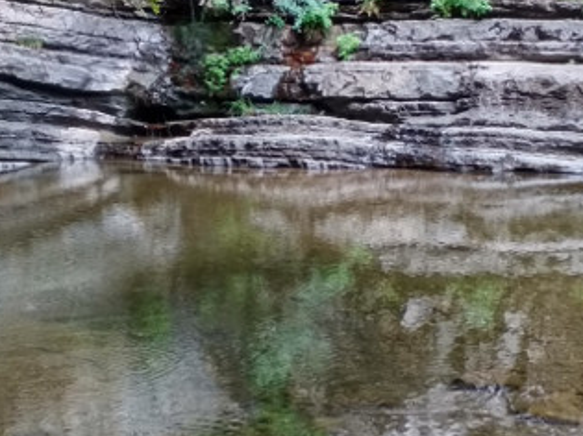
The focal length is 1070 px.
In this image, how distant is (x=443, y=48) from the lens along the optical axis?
19.9 m

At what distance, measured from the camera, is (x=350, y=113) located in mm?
20040

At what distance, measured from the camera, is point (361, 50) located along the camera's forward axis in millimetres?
21100

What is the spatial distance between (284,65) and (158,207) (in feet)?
26.1

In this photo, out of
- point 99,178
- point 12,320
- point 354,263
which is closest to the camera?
point 12,320

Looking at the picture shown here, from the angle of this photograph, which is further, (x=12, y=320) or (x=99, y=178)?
(x=99, y=178)

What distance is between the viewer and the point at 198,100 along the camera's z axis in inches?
870

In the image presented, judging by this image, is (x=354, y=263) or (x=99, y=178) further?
(x=99, y=178)

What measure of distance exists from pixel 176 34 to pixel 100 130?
9.39 ft

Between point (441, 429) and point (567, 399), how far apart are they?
89 cm

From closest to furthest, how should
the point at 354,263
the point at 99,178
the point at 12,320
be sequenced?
the point at 12,320 < the point at 354,263 < the point at 99,178

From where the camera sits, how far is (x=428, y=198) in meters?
14.7

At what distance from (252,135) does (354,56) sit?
301cm

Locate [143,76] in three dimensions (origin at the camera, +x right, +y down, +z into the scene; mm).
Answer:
(-3111, -2975, 22352)

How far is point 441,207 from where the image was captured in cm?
1382

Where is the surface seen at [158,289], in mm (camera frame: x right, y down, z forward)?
(-1156, 611, 9301)

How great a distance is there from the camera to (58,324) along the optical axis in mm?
8092

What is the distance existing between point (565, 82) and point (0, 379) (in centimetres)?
1316

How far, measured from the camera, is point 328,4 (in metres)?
21.8

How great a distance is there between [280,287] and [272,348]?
194 centimetres

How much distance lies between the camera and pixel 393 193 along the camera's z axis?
1537cm

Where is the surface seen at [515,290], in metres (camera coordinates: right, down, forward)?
(1.85, 0.60, 8.99)

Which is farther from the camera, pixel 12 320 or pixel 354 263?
pixel 354 263
